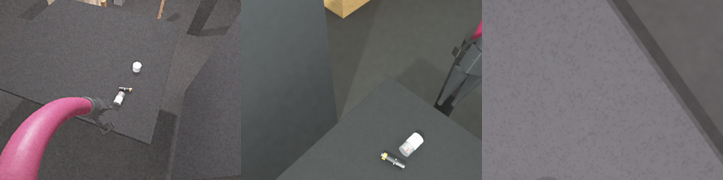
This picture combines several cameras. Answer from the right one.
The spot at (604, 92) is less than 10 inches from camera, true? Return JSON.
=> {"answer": true}
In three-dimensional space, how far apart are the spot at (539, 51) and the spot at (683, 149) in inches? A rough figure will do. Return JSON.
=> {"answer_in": 4}
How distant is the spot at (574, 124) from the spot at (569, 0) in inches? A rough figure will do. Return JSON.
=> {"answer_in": 3}
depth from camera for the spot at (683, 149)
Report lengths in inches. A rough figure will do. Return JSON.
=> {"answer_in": 7}
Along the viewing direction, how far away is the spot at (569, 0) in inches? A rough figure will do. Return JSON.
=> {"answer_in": 8}
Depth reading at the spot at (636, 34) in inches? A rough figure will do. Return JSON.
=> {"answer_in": 7}
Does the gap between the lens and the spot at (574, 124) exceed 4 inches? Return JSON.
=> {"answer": true}
